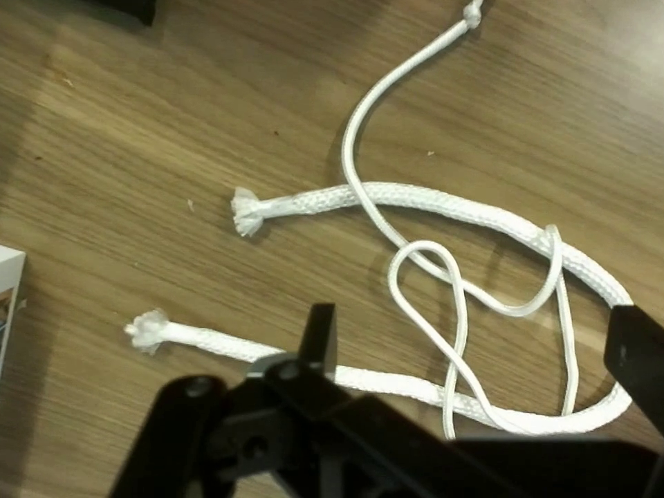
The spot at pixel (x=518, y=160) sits 31 centimeters from the camera.
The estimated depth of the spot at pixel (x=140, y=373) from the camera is 36 centimeters.
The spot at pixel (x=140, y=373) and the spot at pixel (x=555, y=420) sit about 28 centimeters from each other.
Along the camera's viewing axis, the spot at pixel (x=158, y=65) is 31 centimeters out.
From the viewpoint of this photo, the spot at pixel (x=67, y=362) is 36 centimeters away.
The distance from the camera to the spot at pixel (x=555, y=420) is 34 centimeters.
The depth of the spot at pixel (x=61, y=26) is 31 centimeters.
